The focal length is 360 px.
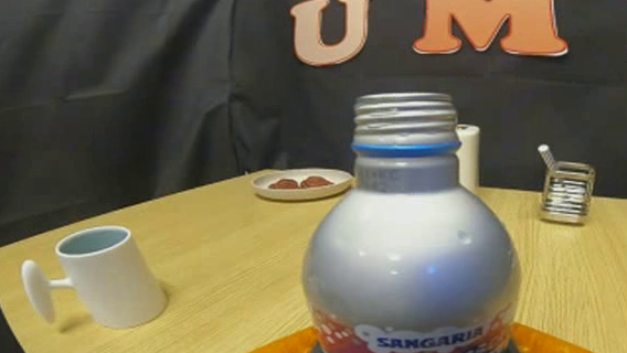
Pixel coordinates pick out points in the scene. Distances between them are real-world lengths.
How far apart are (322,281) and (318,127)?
0.99 metres

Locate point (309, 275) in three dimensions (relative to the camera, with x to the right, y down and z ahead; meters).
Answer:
(-0.002, 0.032, 0.099)

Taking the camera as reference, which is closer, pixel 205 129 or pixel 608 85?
pixel 608 85

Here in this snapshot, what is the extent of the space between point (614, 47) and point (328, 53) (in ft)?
2.44

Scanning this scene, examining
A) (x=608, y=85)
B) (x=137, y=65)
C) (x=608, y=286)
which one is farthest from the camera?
(x=137, y=65)

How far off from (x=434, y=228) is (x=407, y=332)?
0.102 feet

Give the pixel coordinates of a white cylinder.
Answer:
(468,156)

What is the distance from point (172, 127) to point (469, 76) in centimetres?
82.3

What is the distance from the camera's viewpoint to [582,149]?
0.64 m

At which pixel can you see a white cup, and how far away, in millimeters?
(110, 275), 270 millimeters

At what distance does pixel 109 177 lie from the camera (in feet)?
2.86

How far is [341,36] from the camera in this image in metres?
0.94

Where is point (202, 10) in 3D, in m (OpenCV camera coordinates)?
(-0.380, -0.585, 0.982)

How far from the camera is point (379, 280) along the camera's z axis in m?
0.08

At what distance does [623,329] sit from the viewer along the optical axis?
19.6 centimetres

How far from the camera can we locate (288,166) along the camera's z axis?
116.8 centimetres

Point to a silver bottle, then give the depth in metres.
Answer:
(408, 275), 0.081 metres

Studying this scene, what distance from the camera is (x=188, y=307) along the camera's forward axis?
1.108 ft

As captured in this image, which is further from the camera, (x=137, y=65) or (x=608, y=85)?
(x=137, y=65)

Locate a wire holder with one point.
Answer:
[567, 191]

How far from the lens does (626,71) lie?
0.53 metres
